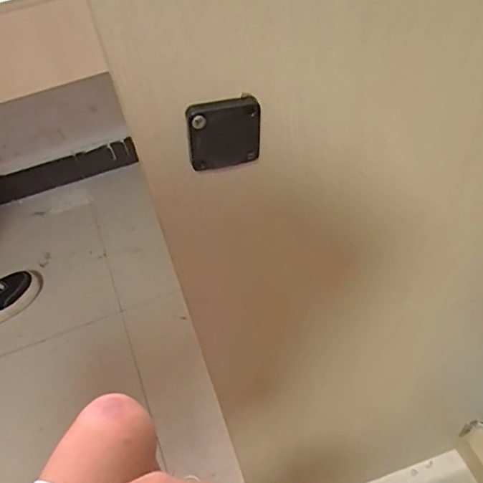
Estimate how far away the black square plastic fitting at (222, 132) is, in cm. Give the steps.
Opposite edges: (222, 99), (222, 169)
Actual span ≈ 3.5 cm
Span in the image = 169 − 99 = 70 px
Focal length ≈ 490 px
Distance from the camera = focal length × actual span ÷ span in the image = 490 × 3.5 ÷ 70 = 24.5 cm
